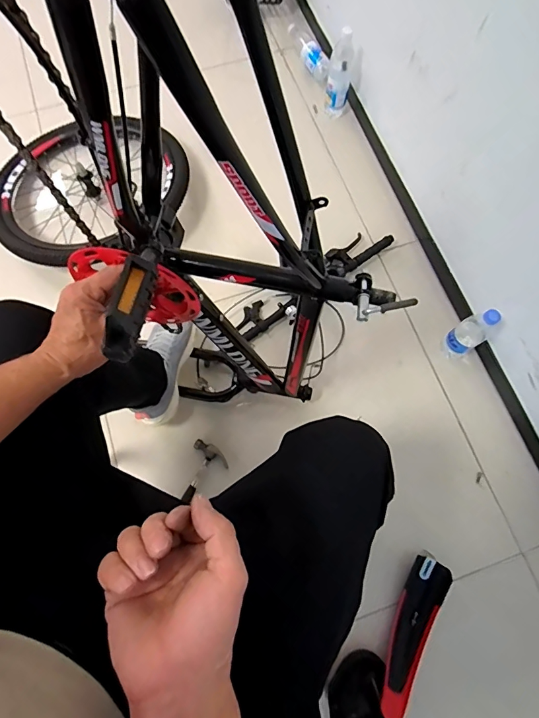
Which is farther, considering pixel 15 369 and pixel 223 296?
pixel 223 296

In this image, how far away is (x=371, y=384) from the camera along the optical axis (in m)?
1.055

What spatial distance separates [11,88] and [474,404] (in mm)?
1609

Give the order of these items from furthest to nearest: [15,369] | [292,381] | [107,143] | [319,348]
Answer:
[319,348] → [292,381] → [15,369] → [107,143]

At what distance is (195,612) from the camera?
276mm

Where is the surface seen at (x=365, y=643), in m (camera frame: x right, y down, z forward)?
(0.195, 0.578, 0.848)

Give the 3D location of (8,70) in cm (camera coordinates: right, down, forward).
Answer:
(-78.0, -86.1, 124.6)

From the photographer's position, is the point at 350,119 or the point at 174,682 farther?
the point at 350,119

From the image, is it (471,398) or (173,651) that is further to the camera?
(471,398)

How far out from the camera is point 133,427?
3.190 ft

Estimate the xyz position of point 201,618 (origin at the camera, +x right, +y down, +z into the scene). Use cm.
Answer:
(-4.5, 17.0, 27.4)

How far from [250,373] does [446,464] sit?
527 millimetres

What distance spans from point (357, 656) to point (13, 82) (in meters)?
1.759

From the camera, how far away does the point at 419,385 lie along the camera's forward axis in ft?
3.465

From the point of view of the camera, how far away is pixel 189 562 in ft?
1.065

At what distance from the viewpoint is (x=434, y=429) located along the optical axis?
1020mm

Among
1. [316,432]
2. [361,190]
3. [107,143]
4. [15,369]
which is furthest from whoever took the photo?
[361,190]

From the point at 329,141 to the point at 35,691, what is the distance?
1.372 meters

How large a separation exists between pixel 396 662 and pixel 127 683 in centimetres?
78.0

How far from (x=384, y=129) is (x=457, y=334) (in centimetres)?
57.3

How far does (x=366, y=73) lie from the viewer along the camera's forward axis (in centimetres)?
114.4

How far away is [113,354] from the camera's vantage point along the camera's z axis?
0.352 metres

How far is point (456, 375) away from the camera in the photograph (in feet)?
3.468
